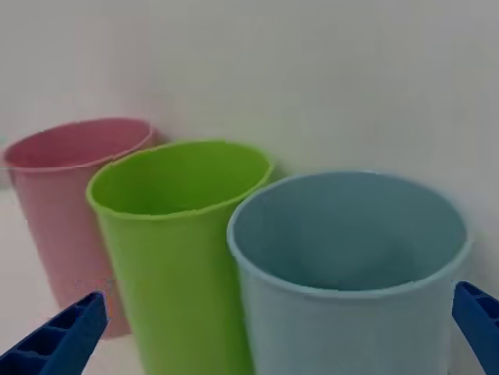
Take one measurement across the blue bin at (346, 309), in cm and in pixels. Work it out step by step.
True size ≈ 13.7 cm
Edges: (257, 365), (449, 326)
Size in pixels = √((449 - 257)² + (365 - 326)²) = 196 px
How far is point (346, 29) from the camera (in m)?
0.36
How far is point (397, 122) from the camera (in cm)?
36.7
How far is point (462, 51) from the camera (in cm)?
31.8
